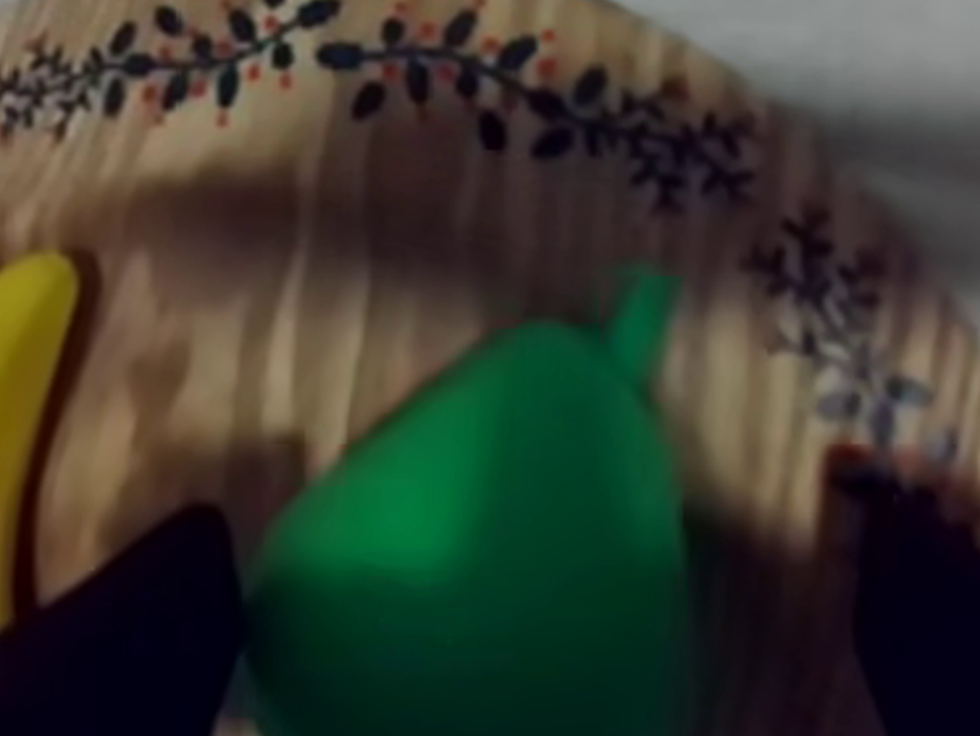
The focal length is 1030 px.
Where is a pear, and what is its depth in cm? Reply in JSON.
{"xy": [468, 658], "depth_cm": 12.2}
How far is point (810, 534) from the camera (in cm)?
15.9
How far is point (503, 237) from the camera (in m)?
0.169
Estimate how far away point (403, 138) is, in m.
0.172
